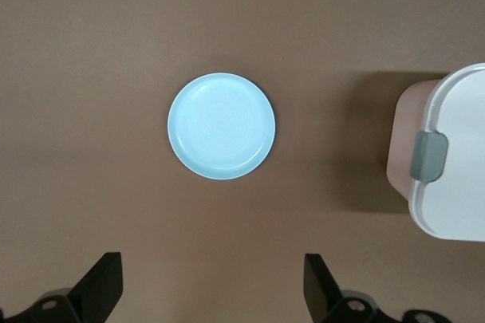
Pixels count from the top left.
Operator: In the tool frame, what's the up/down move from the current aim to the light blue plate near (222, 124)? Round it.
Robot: Up by 8 centimeters
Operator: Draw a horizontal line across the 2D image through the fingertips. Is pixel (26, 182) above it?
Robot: Yes
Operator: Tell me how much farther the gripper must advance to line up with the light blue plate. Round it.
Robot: 39 centimeters
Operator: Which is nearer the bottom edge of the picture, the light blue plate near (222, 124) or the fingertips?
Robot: The fingertips
